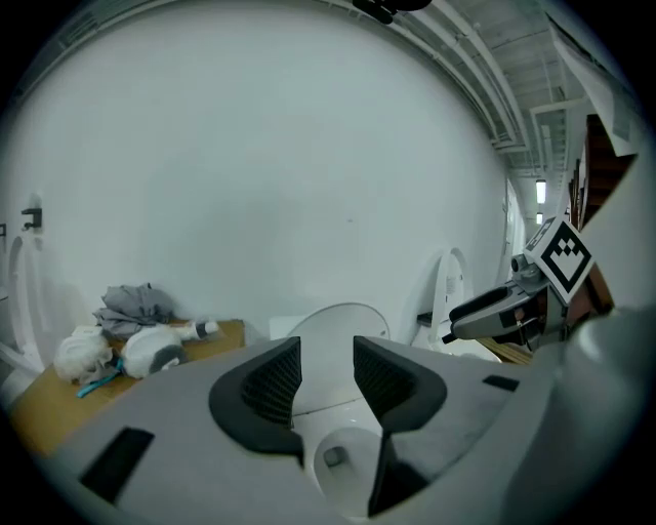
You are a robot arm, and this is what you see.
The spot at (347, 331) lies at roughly 391 millimeters from the camera.
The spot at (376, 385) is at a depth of 72 millimeters.
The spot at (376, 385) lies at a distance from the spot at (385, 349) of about 23 millimeters.
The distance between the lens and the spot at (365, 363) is 85 millimeters.
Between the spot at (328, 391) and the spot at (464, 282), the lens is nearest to the spot at (328, 391).
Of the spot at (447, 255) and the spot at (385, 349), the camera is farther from the spot at (447, 255).
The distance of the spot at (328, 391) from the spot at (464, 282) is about 1074 millimeters.
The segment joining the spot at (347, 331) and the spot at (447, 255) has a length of 768 millimeters.
